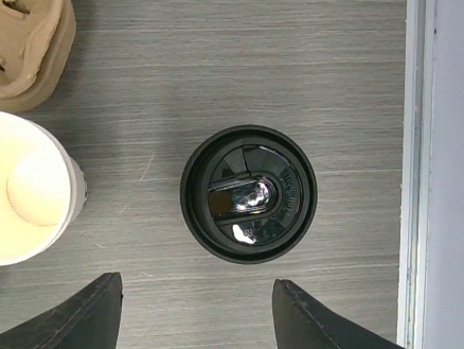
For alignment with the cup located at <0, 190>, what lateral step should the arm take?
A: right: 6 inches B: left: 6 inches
B: left: 6 inches

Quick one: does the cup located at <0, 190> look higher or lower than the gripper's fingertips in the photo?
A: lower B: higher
B: higher

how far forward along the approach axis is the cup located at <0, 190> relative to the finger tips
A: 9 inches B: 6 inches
B: 6 inches

